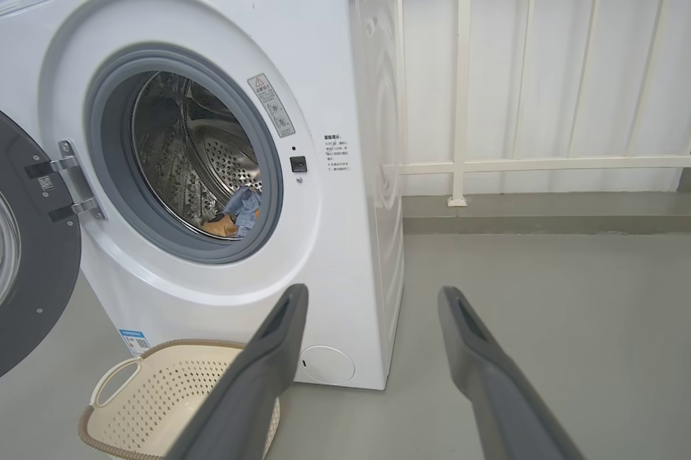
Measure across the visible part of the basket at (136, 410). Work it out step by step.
Real span ≈ 21.1 cm
Opposite edges: (106, 453), (189, 339)
Span in the image = √((189 - 106)² + (453 - 339)²) = 141 px
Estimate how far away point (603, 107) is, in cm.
101.1
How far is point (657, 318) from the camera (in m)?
0.698
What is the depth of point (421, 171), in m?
1.101
